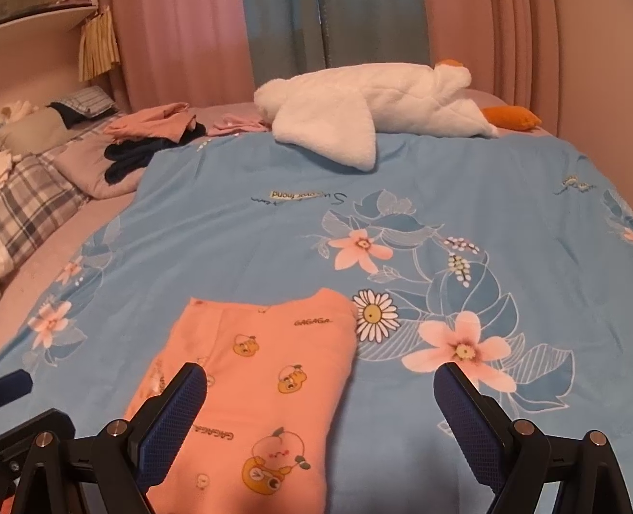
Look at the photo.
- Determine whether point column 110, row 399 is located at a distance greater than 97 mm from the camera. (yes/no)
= yes
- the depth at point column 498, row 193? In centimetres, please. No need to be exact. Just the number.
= 45
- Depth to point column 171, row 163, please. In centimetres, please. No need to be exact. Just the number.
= 69
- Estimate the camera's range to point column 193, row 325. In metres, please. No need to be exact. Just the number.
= 0.29
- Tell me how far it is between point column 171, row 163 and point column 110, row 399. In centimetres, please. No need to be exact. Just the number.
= 63
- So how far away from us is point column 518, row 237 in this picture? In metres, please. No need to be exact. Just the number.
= 0.37
